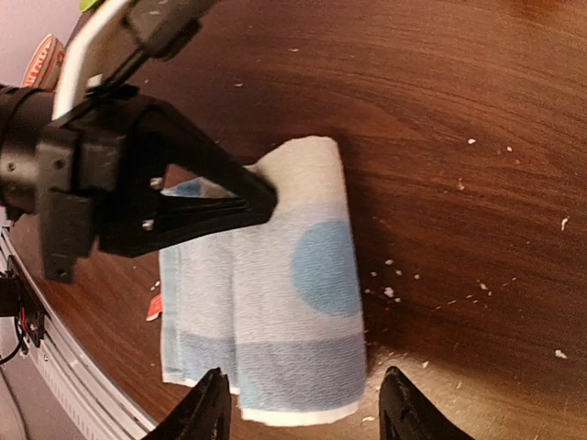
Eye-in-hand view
Without any mirroring error, which side of the gripper does the small orange tag at x=151, y=312 show up on in the camera image, right or left?
A) left
B) right
Answer: A
As the wrist camera sees it, which direction, right or left, takes the gripper away from contact with the small orange tag at x=151, y=312?
A) left
B) right
Answer: B
